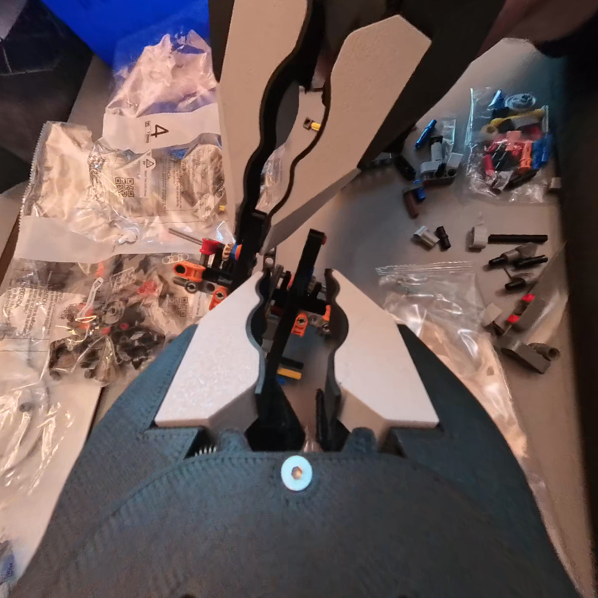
Prompt: how far is it the grey table at <365, 233> to the upright black beam at <292, 310>
Response: 3.7 inches

Prompt: Is the upright black beam at <292, 310> in front of the grey table at <365, 233>, as seen from the camera? Return a boolean.
Response: true

Prompt: I'm trying to figure out if pixel <415, 56> or pixel <491, 110> is closer to the camera. Which?
Response: pixel <415, 56>

Prompt: what is the distance from camera to pixel <560, 482> minus the distance to pixel <453, 405>
Response: 2.6 inches

Prompt: Q: distance between pixel <305, 358> and pixel <453, 405>?
Response: 4.7 inches

